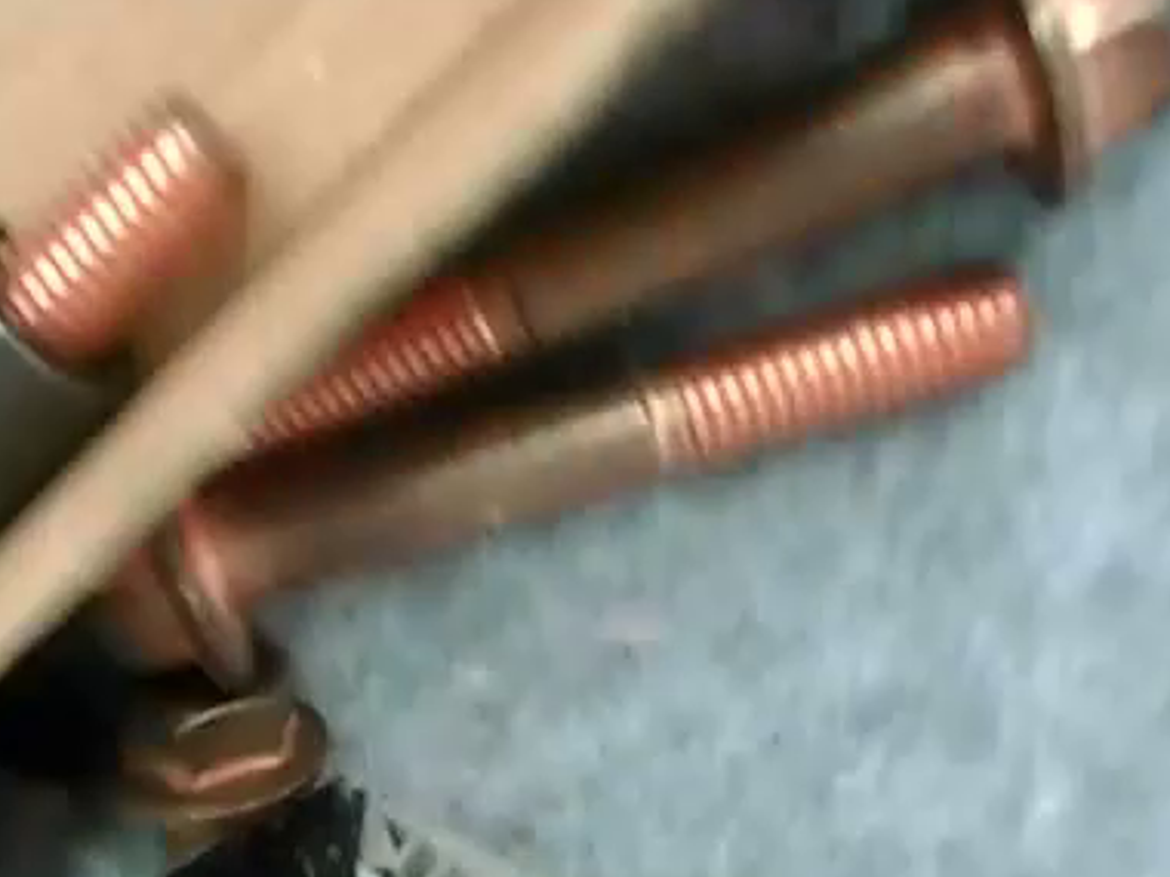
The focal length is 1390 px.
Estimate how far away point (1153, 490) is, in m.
0.120
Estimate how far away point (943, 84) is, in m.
0.102
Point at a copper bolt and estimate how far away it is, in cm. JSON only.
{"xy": [284, 521], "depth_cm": 12.0}
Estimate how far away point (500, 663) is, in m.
0.129
